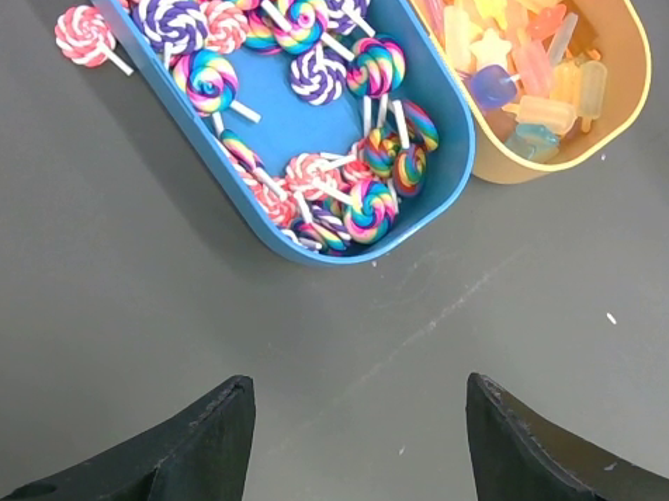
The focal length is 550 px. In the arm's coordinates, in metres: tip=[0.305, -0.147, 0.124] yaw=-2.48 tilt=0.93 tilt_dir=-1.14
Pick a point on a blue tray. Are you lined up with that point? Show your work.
Blue tray: at (295, 128)
Going straight down, the gripper lands at: (293, 367)
Offset right in the image ≈ 0.000 m
Offset up in the image ≈ 0.109 m
Image right, in the arm's axes = (cos(yaw), sin(yaw)) = (cos(-2.48), sin(-2.48)) = (-0.789, -0.614)
Image up, in the arm's axes = (-sin(yaw), cos(yaw)) = (0.614, -0.789)
Move = offset right × image right + offset up × image up = 0.000 × (-0.789, -0.614) + 0.109 × (0.614, -0.789) = (0.067, -0.086) m
Target = tip + move = (0.305, -0.147) + (0.067, -0.086) = (0.372, -0.233) m
Length of the move = √(0.067² + (-0.086)²) = 0.109 m
Lined up (within 0.02 m)? 0.109 ≥ 0.02, so no
